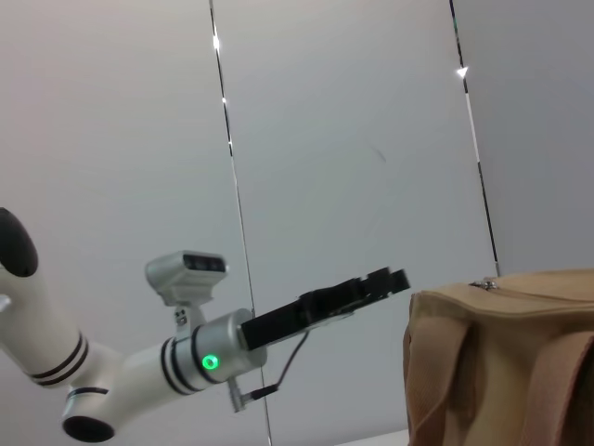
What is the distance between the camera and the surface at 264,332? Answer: 49.0 centimeters
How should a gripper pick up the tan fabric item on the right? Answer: Grip a strap or fold of fabric and lift gently
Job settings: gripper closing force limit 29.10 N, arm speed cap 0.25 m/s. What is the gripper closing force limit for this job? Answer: 29.10 N
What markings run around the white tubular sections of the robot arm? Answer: Dark bands run around the white sections.
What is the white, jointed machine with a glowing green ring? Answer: A robot arm
